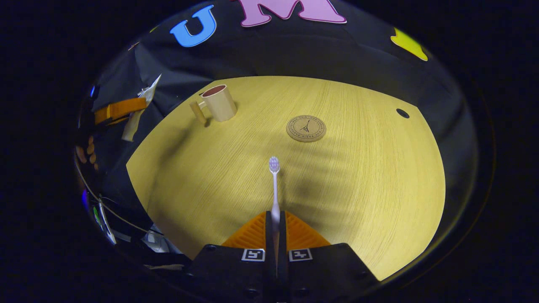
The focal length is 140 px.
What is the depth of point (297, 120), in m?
0.321
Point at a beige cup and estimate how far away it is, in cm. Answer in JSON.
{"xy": [217, 100], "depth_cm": 31.1}
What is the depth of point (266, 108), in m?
0.378
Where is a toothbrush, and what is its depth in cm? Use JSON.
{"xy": [274, 161], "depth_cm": 17.9}
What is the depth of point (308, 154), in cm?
26.0
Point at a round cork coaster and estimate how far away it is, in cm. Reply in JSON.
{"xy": [305, 127], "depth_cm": 30.3}
